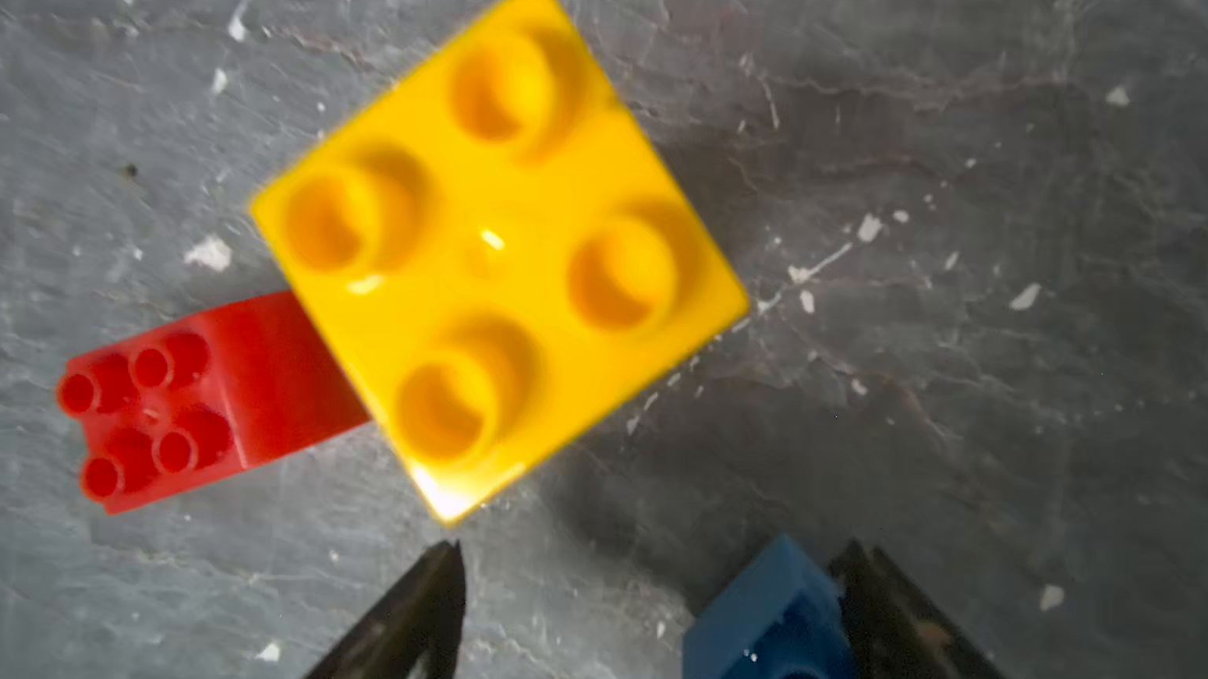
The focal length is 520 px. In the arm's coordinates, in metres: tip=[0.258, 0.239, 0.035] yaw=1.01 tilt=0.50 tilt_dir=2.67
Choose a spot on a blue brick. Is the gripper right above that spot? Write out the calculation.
Blue brick: at (759, 652)
Where the gripper would land: (670, 514)
Offset right in the image ≈ 0.017 m
Offset up in the image ≈ -0.014 m
Image right, in the arm's axes = (cos(yaw), sin(yaw)) = (cos(1.01), sin(1.01)) = (0.532, 0.847)
Image up, in the arm's axes = (-sin(yaw), cos(yaw)) = (-0.847, 0.532)
Move = offset right × image right + offset up × image up = 0.017 × (0.532, 0.847) + (-0.014) × (-0.847, 0.532) = (0.021, 0.007) m
Goal = tip + move = (0.258, 0.239) + (0.021, 0.007) = (0.279, 0.246) m
Distance to move = √(0.021² + 0.007²) = 0.022 m
Lined up (within 0.02 m)? 0.022 ≥ 0.02, so no
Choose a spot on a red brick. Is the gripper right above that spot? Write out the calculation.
Red brick: at (185, 409)
Where the gripper would land: (670, 514)
Offset right in the image ≈ -0.098 m
Offset up in the image ≈ 0.024 m
Image right, in the arm's axes = (cos(yaw), sin(yaw)) = (cos(1.01), sin(1.01)) = (0.532, 0.847)
Image up, in the arm's axes = (-sin(yaw), cos(yaw)) = (-0.847, 0.532)
Move = offset right × image right + offset up × image up = -0.098 × (0.532, 0.847) + 0.024 × (-0.847, 0.532) = (-0.072, -0.070) m
Goal = tip + move = (0.258, 0.239) + (-0.072, -0.070) = (0.186, 0.169) m
Distance to move = √((-0.072)² + (-0.070)²) = 0.100 m
Lined up (within 0.02 m)? 0.100 ≥ 0.02, so no
